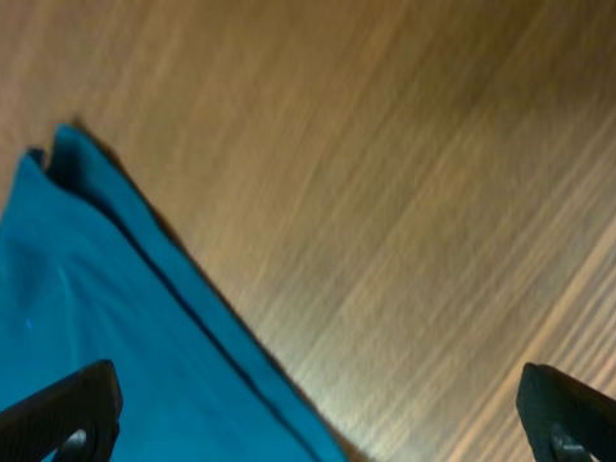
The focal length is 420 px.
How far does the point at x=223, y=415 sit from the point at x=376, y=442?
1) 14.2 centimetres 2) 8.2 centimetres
2
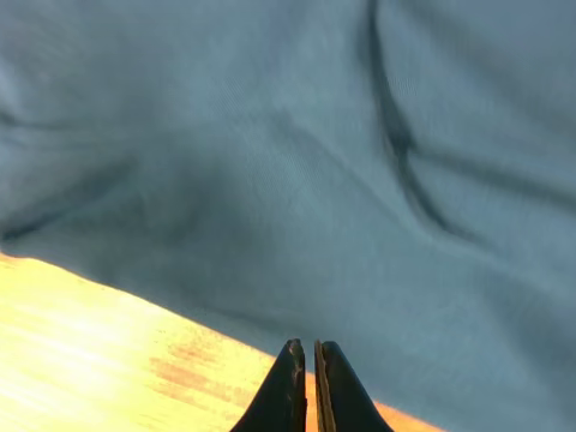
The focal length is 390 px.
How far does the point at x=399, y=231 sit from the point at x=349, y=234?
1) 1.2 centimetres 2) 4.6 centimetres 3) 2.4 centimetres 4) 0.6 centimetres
3
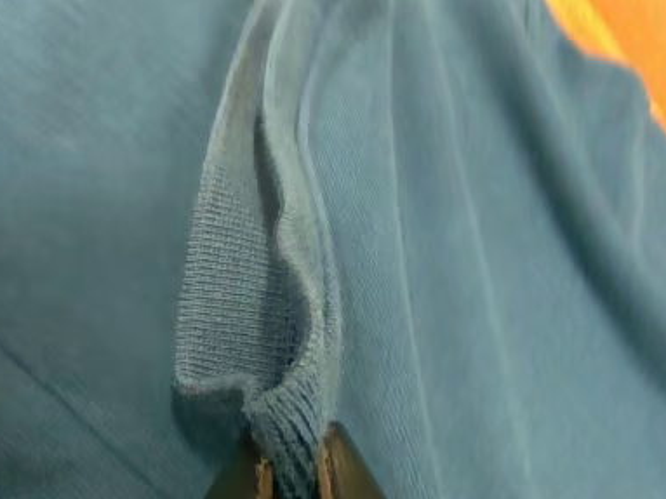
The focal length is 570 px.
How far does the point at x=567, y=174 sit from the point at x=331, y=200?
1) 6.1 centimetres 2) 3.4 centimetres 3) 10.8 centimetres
3
